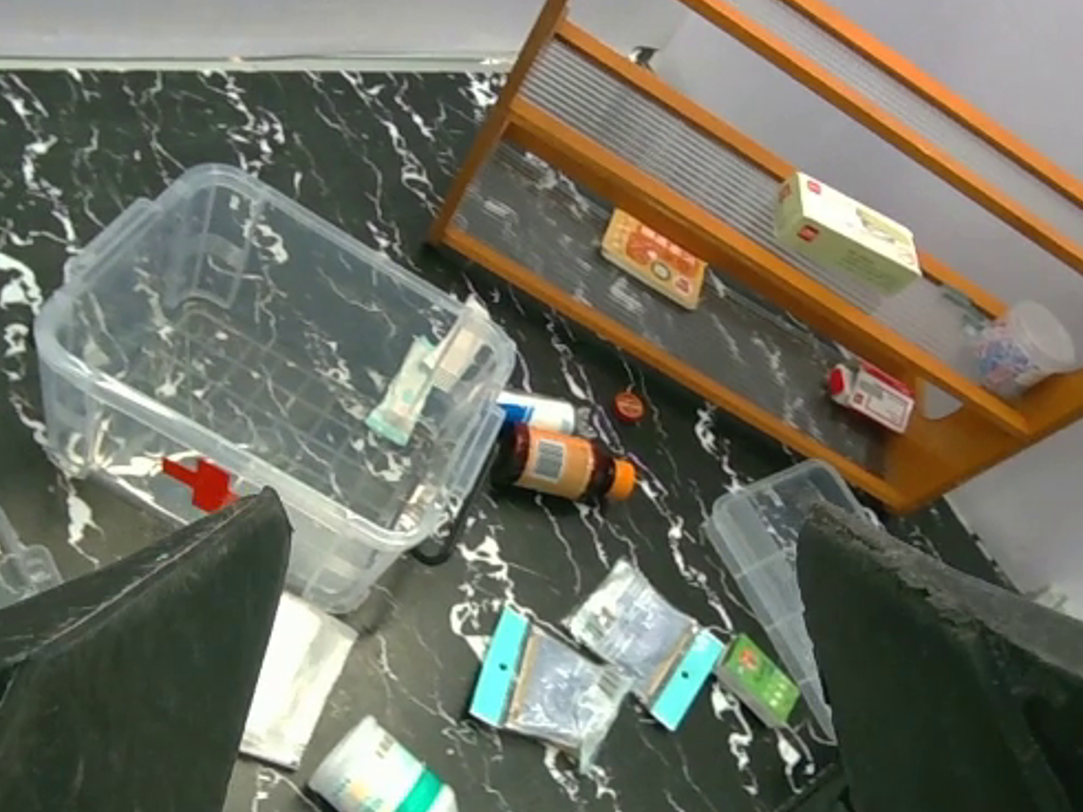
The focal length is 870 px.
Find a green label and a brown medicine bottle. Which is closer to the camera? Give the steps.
Green label: pixel (426, 786), depth ≈ 44.4 cm
Brown medicine bottle: pixel (570, 466), depth ≈ 60.2 cm
Compare the depths: 44.4 < 60.2
Closer: green label
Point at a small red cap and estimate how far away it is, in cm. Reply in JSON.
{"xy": [629, 404], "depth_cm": 71.0}
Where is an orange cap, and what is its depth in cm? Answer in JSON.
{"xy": [623, 482], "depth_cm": 62.8}
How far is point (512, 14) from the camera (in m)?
0.881
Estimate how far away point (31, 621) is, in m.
0.088
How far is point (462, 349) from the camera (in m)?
0.530
